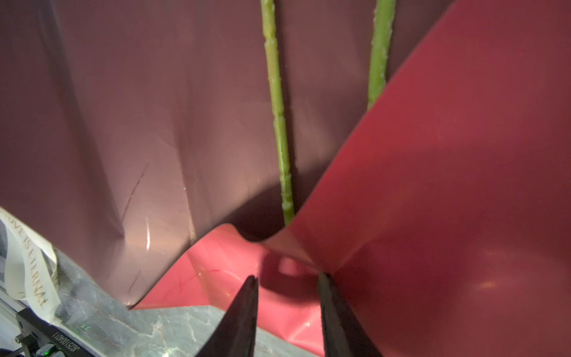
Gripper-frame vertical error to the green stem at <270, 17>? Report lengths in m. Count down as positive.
-0.102
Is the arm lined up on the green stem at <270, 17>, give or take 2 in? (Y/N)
N
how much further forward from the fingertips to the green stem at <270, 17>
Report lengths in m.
0.030
